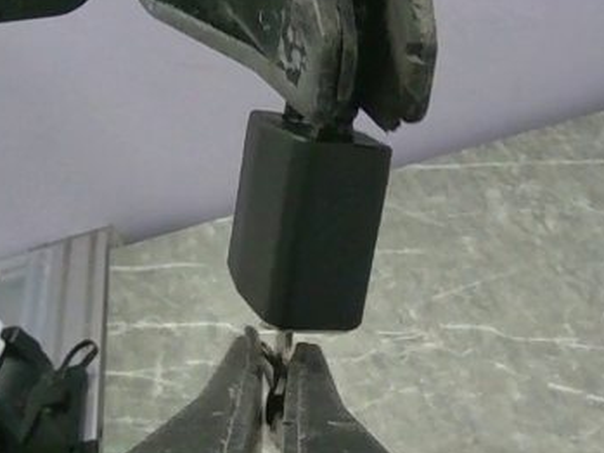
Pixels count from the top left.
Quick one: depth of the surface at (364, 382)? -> around 61.7 centimeters
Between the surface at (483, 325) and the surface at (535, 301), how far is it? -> around 5.1 centimeters
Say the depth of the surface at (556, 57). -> around 78.9 centimeters
